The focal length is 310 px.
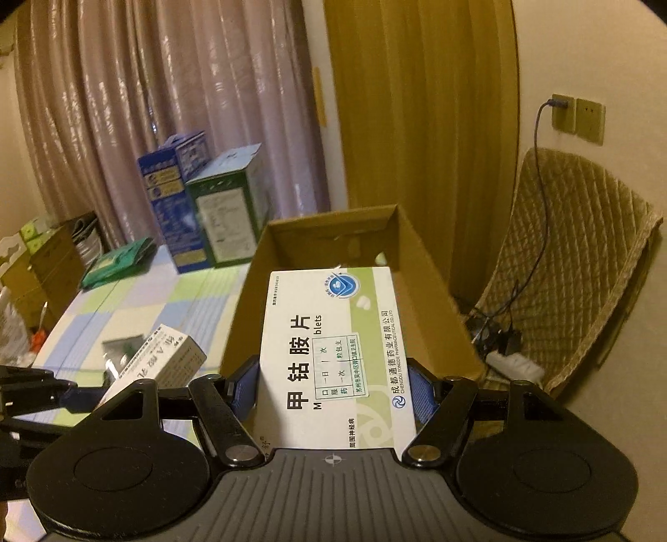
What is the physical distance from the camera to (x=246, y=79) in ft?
3.919

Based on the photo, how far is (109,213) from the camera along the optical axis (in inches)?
56.01

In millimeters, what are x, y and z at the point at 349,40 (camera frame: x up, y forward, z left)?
(552, 534, -39)

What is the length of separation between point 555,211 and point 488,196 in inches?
10.30

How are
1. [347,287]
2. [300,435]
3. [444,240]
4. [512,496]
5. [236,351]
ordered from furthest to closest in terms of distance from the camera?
[444,240] → [236,351] → [347,287] → [300,435] → [512,496]

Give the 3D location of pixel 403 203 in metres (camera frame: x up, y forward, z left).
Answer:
(0.221, 0.785, -0.188)

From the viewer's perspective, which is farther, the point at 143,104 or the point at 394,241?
the point at 143,104

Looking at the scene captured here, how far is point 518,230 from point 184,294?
80.4 centimetres

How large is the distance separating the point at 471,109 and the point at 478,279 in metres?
0.546

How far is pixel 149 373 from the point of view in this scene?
17.1 centimetres

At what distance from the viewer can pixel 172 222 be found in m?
0.578

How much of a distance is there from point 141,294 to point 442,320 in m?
0.616

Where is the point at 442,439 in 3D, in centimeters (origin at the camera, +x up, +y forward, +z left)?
(-3.3, 6.0, -2.5)

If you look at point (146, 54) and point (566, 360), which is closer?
point (566, 360)

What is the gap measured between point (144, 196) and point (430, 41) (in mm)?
1581

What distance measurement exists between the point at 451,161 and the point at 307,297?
0.738 m

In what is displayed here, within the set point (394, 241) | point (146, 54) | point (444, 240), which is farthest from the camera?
point (146, 54)

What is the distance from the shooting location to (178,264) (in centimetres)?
63.7

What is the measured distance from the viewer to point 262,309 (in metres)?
0.389

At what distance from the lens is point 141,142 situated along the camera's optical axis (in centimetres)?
127.0

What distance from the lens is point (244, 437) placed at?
6.3 centimetres

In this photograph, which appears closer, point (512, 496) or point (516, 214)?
point (512, 496)

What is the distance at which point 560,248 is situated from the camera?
1.793 feet
